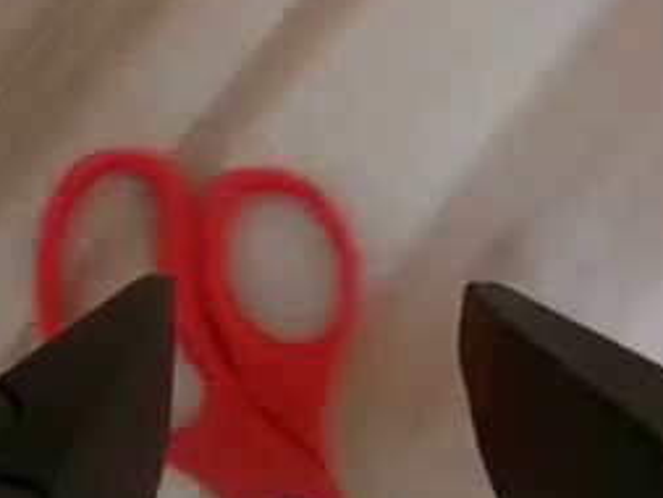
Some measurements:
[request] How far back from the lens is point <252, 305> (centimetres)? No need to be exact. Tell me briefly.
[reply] Point <252, 305> has a depth from the camera of 15 centimetres.
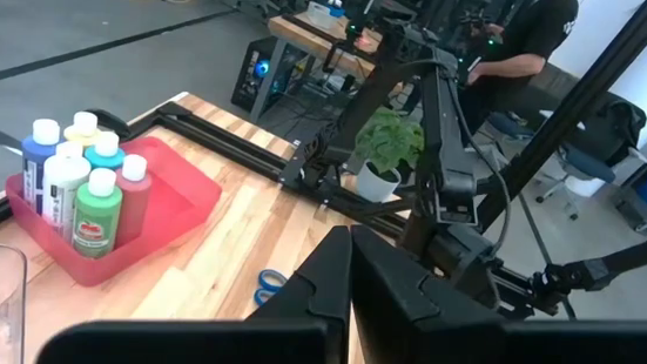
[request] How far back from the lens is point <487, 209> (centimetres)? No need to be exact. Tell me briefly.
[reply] Point <487, 209> has a depth from the camera of 81 centimetres.
